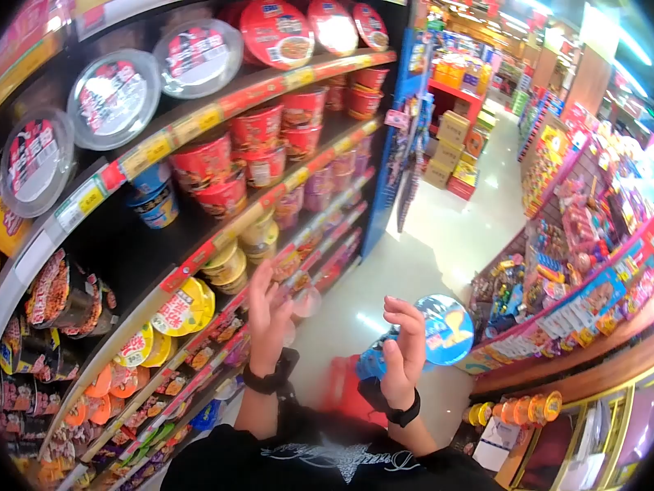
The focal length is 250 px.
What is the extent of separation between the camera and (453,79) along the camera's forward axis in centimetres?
164.5

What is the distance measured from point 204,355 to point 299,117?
82.4 centimetres

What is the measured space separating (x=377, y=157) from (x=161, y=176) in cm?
89.6

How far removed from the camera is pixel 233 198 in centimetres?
50.5

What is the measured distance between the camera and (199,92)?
292mm

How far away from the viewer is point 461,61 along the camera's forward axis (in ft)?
5.221

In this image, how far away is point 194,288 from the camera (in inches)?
19.19

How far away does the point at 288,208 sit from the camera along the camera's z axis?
2.424 feet

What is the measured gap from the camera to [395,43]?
63.1cm

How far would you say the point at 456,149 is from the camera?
6.248 feet

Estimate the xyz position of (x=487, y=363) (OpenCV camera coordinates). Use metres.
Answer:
(0.889, 0.658, 1.070)

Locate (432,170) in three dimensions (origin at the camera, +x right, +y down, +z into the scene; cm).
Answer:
(103.3, -72.5, 222.3)

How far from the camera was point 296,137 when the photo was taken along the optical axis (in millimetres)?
592

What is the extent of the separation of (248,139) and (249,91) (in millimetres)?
118

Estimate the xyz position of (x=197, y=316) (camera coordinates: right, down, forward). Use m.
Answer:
(-0.279, 0.154, 0.476)

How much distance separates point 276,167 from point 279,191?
0.071 metres

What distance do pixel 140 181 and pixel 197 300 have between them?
28.9 centimetres
